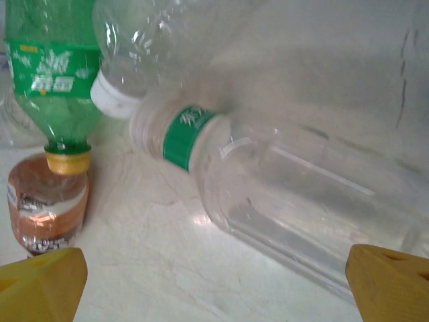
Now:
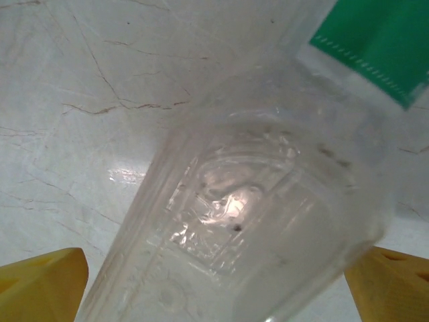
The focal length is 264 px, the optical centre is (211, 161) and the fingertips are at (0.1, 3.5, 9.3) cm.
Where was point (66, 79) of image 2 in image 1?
[150, 188]
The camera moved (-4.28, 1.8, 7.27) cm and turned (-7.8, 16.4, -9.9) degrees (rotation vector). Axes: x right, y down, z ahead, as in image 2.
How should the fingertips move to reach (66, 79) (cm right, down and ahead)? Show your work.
Match in image 1: (150, 188)
Lens distortion: small
Corrected for the turn = (150, 188) rotated by (7.8, -16.4, 9.9) degrees = (62, 134)
Parallax in y = 134 − 79 = 55 px
Pixels from centre = 134 − 161 = -27 px
Depth = (focal length × move down − pixels from centre × move ahead) ÷ parallax = (264 × 1.8 − (-27) × 7.27) ÷ 55 = (475.2 − (-196.29)) ÷ 55 = 671.49 ÷ 55 = 12.2 cm
Right of the camera = (x − centre x) × depth ÷ focal length = (66 − 211) × 12.2 ÷ 264 = -6.7 cm
Down from the camera = (y − centre y) × depth ÷ focal length = (79 − 161) × 12.2 ÷ 264 = -3.8 cm
From the fingertips = (right, down, depth) − fingertips = (-6.7, -3.8, 12.2) − (0.1, 3.5, 9.3) = (-6.8, -7.3, 2.9) cm
Between the fingers? no
